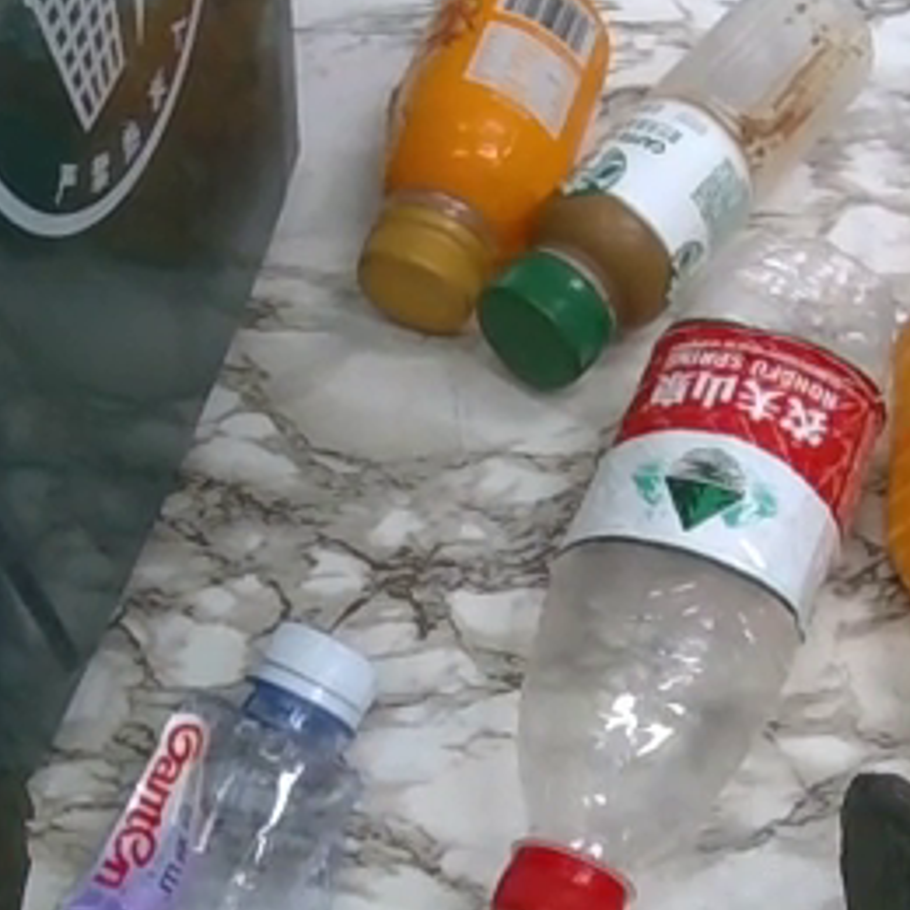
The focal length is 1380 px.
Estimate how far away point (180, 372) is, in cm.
39.6
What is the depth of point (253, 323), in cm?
45.8
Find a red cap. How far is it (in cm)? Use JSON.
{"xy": [558, 897], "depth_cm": 32.5}
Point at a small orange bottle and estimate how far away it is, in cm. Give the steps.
Location: (495, 99)
Opposite edges: (393, 105), (555, 186)
Size in pixels = sqrt((555 - 393)^2 + (186 - 105)^2) = 181 px
Physical size: about 5.8 cm
Depth = focal length * physical size / size in pixels = 1380 * 5.8 / 181 = 44.2 cm
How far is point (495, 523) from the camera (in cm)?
42.3
